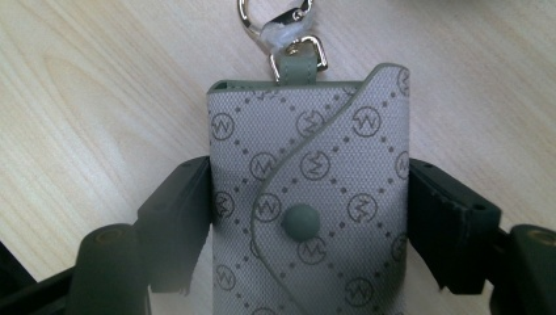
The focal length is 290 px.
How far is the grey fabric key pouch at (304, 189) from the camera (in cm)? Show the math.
Actual span ≈ 5.1 cm
Edges: (214, 189), (407, 189)
Apparent span = 407 − 214 = 193 px
Depth = focal length × actual span / apparent span = 290 × 5.1 / 193 = 7.7 cm
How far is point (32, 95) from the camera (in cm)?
11.5
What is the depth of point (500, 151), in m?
0.100
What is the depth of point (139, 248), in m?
0.061
